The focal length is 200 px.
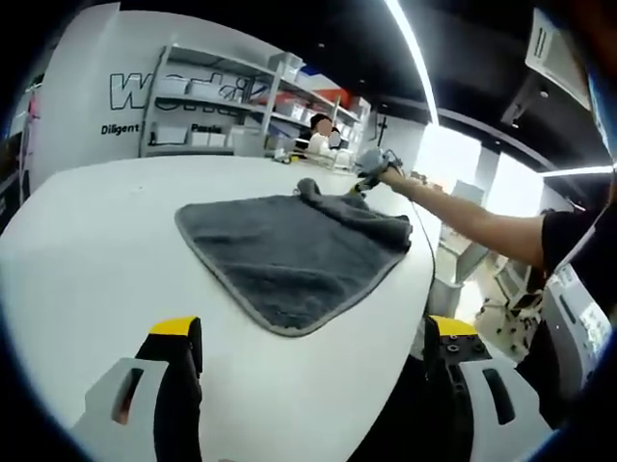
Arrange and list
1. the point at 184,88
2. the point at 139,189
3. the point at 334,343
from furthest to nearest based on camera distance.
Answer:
1. the point at 184,88
2. the point at 139,189
3. the point at 334,343

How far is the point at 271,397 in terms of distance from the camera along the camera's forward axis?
0.104m

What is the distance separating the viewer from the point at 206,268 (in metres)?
0.211

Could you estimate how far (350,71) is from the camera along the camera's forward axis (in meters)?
3.342

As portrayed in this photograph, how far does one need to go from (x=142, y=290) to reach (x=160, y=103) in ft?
9.282

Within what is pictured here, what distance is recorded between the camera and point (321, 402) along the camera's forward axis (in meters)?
0.108

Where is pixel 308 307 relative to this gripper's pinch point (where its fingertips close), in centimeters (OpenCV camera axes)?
(-0.1, 2.3, 6.5)

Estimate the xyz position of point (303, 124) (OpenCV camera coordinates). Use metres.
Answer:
(-0.139, -1.865, 3.186)

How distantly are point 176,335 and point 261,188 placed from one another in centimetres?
52.2

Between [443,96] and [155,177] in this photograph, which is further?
[443,96]

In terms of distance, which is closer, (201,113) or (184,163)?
(184,163)

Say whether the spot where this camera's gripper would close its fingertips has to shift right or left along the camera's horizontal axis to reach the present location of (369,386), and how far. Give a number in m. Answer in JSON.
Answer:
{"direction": "right", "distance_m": 0.050}

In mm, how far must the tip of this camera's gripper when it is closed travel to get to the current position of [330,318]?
75

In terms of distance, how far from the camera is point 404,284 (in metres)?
0.277

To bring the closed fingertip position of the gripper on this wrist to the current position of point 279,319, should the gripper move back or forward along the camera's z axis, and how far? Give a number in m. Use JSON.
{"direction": "forward", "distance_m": 0.047}

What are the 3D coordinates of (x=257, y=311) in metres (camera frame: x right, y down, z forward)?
(-0.048, 0.071, 0.171)

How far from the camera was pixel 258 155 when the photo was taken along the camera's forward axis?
6.493 feet

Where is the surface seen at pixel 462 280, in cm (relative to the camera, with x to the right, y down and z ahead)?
(65.6, 20.9, 69.3)

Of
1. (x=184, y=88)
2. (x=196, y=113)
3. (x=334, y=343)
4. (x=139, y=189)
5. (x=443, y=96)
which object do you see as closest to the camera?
(x=334, y=343)

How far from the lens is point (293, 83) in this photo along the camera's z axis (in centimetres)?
250.8

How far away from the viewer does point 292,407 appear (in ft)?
0.330

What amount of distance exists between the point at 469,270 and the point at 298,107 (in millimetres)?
3294

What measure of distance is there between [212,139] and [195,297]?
2.693 metres

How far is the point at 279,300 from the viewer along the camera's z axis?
19.0 cm

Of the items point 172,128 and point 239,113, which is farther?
point 239,113

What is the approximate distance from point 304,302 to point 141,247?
0.219m

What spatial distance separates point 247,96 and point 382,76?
9.399ft
